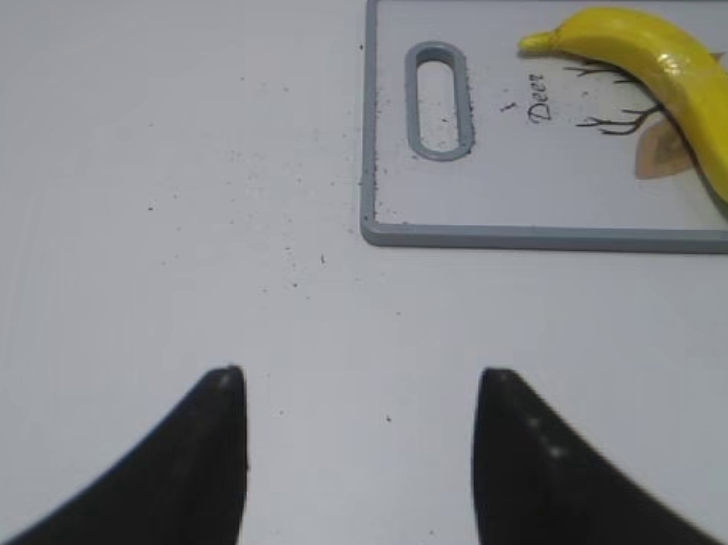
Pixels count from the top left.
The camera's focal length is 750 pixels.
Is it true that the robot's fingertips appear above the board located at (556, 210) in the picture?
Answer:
no
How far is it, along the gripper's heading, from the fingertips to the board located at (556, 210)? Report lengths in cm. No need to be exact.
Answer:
29 cm
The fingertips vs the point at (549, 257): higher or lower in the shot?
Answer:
lower
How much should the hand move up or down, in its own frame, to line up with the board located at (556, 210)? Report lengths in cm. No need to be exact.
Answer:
down 6 cm
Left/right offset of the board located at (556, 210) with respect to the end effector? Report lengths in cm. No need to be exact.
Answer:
right 11 cm
